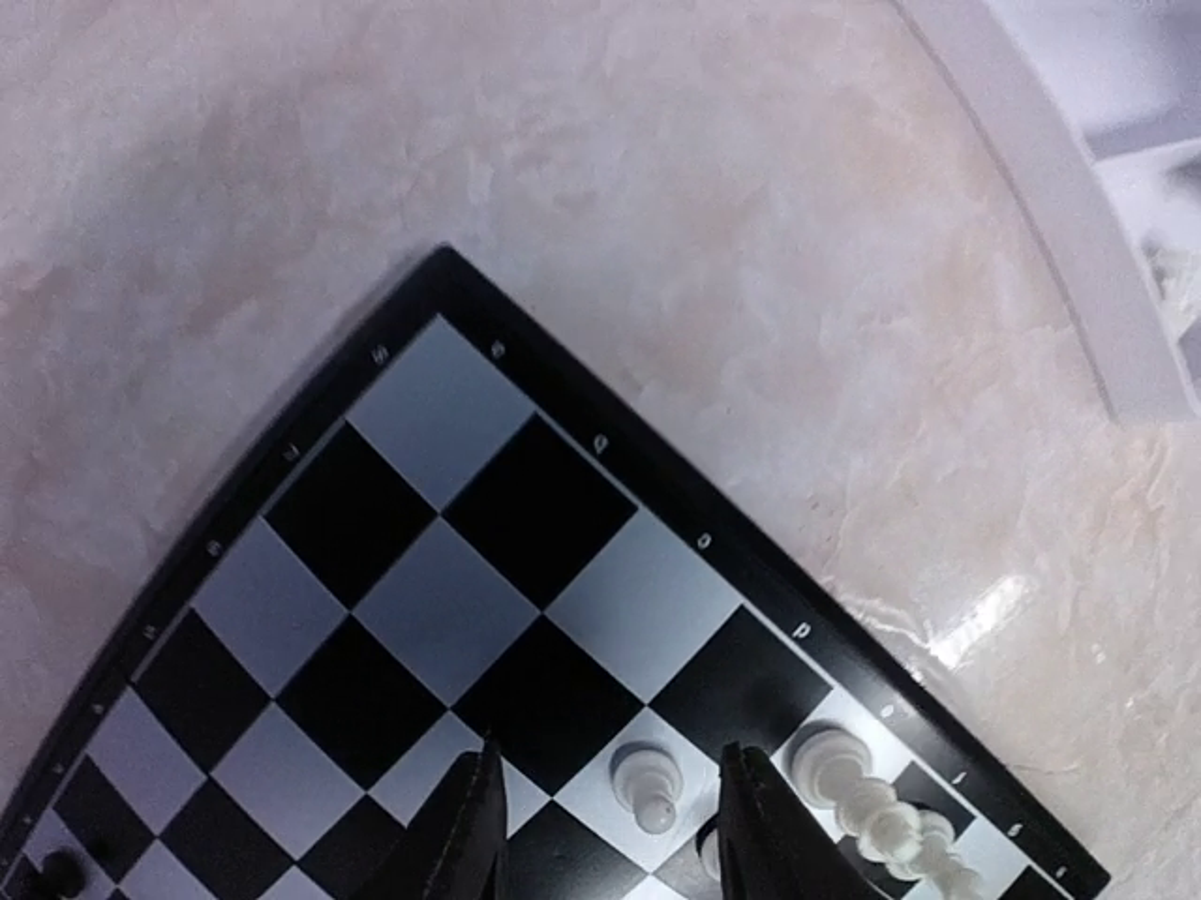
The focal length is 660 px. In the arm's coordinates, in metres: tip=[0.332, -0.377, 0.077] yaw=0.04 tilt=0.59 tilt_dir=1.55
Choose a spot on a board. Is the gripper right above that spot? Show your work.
Board: pixel (456, 552)
Where the gripper would land: (601, 706)
Gap right in the image ≈ -0.032 m
Gap up in the image ≈ 0.035 m
Image right, in the arm's axes = (cos(yaw), sin(yaw)) = (cos(0.04), sin(0.04)) = (0.999, 0.040)
Image up, in the arm's axes = (-sin(yaw), cos(yaw)) = (-0.040, 0.999)
Move = gap right × image right + gap up × image up = -0.032 × (0.999, 0.040) + 0.035 × (-0.040, 0.999) = (-0.033, 0.034) m
New position = tip + move = (0.332, -0.377) + (-0.033, 0.034) = (0.299, -0.343) m
Length of the move = √((-0.033)² + 0.034²) = 0.047 m
Lined up (within 0.02 m)? 0.047 ≥ 0.02, so no
